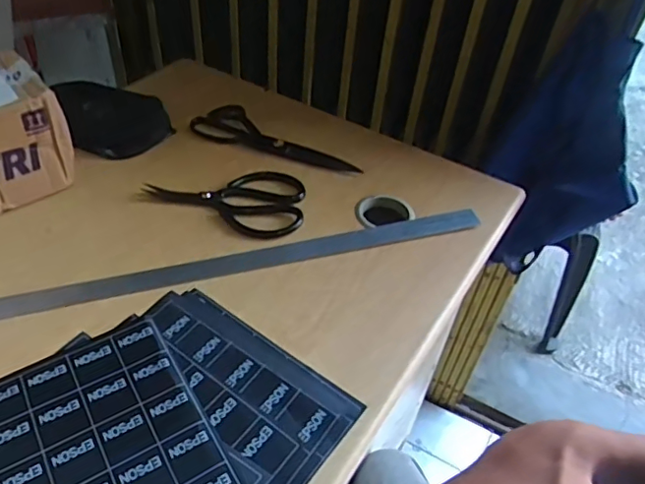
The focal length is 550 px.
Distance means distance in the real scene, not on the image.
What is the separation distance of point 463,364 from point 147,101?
2.787 feet

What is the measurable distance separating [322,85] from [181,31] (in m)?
0.310

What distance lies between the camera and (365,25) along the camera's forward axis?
0.867 metres

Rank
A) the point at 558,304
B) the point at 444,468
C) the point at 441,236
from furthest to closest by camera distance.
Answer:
the point at 558,304
the point at 444,468
the point at 441,236

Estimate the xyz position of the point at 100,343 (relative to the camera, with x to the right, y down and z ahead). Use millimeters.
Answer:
(-204, 94, 491)

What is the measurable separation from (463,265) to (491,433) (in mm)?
782

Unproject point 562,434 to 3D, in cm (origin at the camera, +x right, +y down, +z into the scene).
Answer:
(12.6, 10.1, 29.7)

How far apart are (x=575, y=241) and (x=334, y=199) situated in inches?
34.03

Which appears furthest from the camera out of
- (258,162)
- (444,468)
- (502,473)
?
(444,468)

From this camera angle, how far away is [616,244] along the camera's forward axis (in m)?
1.874

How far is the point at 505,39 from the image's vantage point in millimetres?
801

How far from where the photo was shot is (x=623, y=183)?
28.17 inches

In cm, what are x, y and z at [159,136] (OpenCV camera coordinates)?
(-21.7, -14.1, 71.7)

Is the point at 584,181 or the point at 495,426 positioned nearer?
the point at 584,181

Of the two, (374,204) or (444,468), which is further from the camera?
(444,468)

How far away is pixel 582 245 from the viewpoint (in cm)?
132.9

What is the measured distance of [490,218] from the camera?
2.145 ft

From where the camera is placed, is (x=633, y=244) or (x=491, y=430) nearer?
(x=491, y=430)

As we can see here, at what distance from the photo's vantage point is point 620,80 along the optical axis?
2.244 feet

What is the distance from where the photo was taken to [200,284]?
55.4cm

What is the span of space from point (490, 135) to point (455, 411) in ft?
2.301

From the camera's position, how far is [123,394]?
45.6cm

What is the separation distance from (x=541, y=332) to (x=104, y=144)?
1.235m
